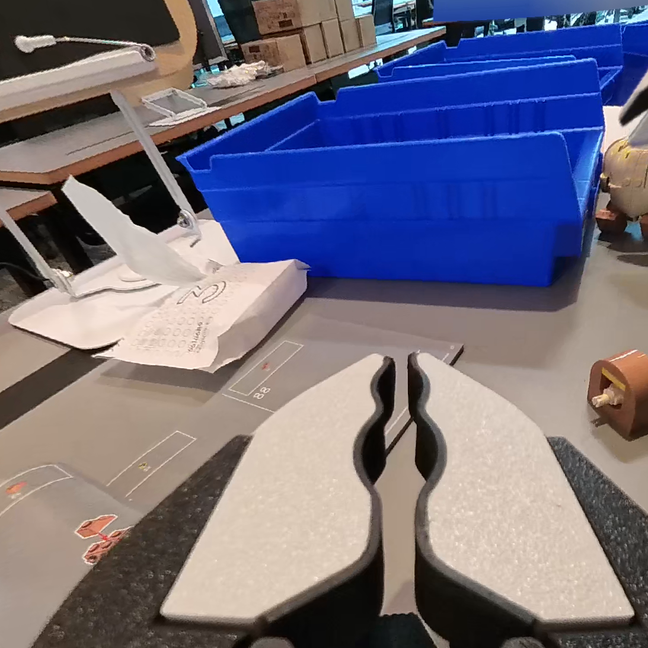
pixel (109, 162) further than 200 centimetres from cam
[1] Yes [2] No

2

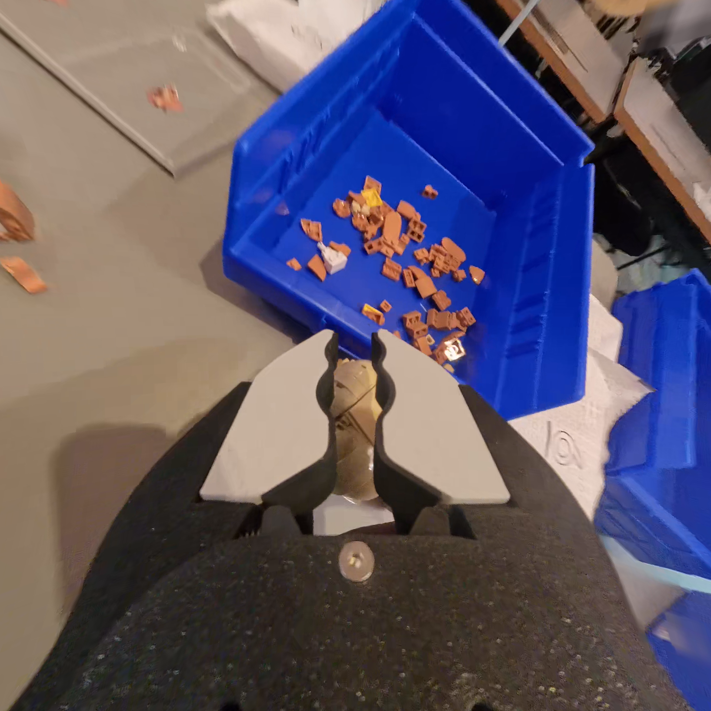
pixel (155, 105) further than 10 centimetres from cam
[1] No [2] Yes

2

